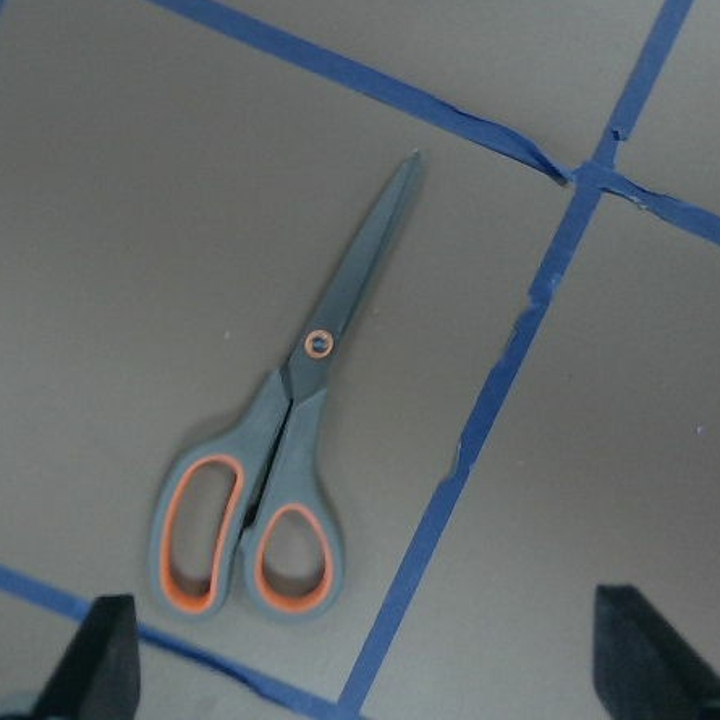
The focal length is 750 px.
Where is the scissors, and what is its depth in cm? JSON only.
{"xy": [266, 452], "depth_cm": 29.4}
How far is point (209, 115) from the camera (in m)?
0.29
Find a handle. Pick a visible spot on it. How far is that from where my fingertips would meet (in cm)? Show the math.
Where the fingertips would meet: pixel (360, 605), depth: about 16.0 cm
Handle: pixel (292, 489), depth: about 29.3 cm
Ahead = object depth - fingertip depth = 29.3 - 16.0 = 13.3 cm
Right of the fingertips: about -1.7 cm
Down from the fingertips: about 0.3 cm
Total distance = sqrt(ahead^2 + right^2 + down^2) = sqrt(13.3^2 + (-1.7)^2 + 0.3^2) = 13.4 cm
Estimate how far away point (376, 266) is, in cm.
29.2
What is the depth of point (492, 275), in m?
0.30
